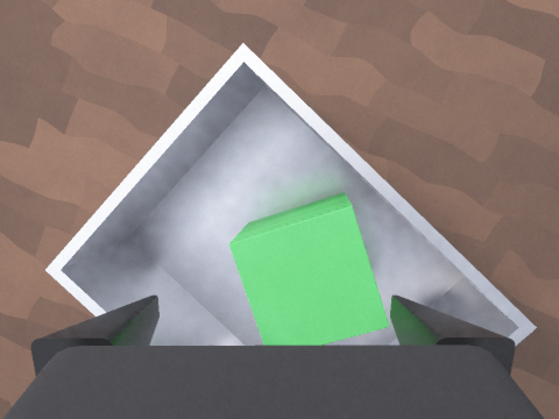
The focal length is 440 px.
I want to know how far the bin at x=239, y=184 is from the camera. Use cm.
25.5 cm
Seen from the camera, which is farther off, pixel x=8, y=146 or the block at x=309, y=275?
pixel x=8, y=146
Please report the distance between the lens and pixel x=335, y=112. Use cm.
24.8 cm
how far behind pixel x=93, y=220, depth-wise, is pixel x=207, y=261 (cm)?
7.3 cm
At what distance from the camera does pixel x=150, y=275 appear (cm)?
25.0 cm
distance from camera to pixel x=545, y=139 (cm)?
24.0 cm
